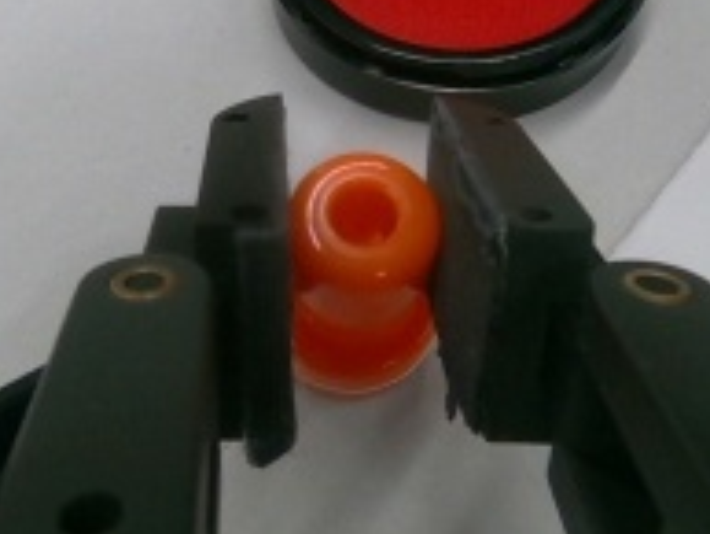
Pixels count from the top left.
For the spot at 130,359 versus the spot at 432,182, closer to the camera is the spot at 130,359.
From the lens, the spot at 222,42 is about 5.7 inches away.
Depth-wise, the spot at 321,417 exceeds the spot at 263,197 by 1.2 inches.
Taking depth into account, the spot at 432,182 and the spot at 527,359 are 1.2 inches apart.
